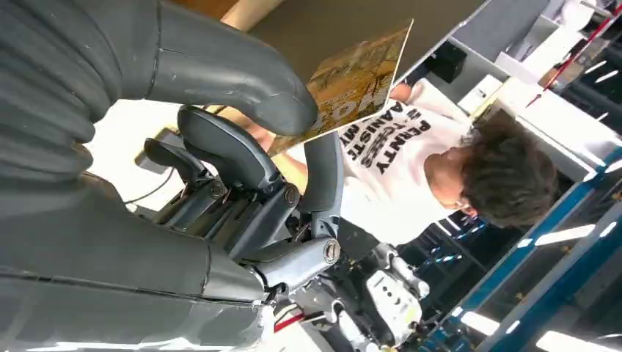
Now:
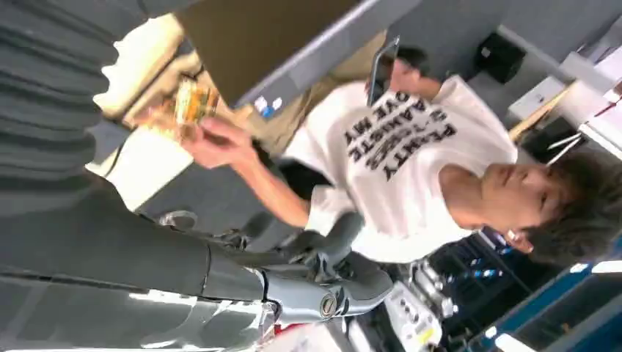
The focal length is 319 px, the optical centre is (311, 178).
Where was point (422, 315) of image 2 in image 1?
[403, 297]
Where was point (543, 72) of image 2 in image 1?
[483, 71]
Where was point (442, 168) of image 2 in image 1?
[426, 158]
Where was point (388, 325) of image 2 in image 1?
[374, 309]
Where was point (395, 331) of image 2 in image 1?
[381, 315]
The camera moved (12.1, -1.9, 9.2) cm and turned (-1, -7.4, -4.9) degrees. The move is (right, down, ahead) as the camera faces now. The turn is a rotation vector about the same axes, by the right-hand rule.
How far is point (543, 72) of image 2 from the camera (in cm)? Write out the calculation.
Same point in image 1: (483, 71)
Lens distortion: small
With the camera's turn undone = (483, 71) rotated by (1, 7.4, 4.9) degrees = (552, 74)
Disparity in x = 552 − 543 = 9 px, too small to triangulate
Depth by eye ≈ 226.6 cm
